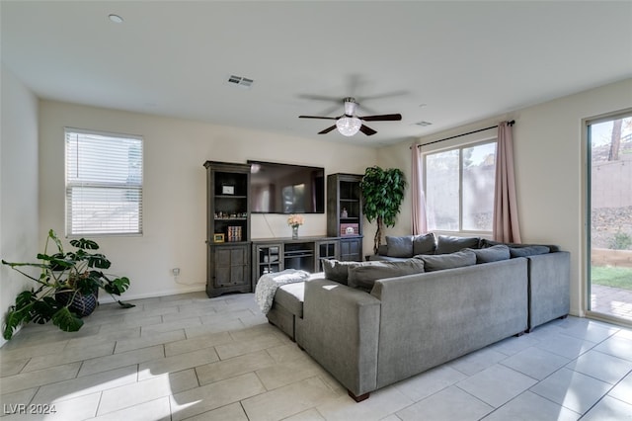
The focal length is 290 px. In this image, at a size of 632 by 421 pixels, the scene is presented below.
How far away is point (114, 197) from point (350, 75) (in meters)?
3.72

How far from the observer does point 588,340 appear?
2.90 metres

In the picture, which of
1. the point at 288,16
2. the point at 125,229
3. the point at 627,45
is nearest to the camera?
the point at 288,16

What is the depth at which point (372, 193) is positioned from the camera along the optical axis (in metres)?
5.74

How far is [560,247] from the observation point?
12.2ft

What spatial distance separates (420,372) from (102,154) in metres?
4.80

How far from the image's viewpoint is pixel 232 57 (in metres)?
2.77

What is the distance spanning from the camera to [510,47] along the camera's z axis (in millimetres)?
2584

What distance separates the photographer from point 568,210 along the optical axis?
145 inches

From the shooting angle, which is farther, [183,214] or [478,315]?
[183,214]

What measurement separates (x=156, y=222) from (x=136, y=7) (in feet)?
10.2

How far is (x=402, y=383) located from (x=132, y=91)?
4204 mm

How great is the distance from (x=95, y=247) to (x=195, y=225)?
134cm

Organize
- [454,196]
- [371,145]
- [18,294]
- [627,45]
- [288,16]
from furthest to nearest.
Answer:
1. [371,145]
2. [454,196]
3. [18,294]
4. [627,45]
5. [288,16]

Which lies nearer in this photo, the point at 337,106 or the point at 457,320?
the point at 457,320

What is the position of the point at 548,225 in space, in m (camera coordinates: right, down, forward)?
(3.09, 0.20, 3.85)

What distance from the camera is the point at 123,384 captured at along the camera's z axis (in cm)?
217

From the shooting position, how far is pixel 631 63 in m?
2.90

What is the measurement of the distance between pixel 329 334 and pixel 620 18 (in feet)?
10.7

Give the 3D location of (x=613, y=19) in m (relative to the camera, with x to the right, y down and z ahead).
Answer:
(2.27, -1.46, 2.21)

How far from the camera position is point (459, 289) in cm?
244

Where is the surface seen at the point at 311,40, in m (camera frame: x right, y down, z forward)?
(-0.04, -1.46, 2.47)

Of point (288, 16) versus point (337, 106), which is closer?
point (288, 16)
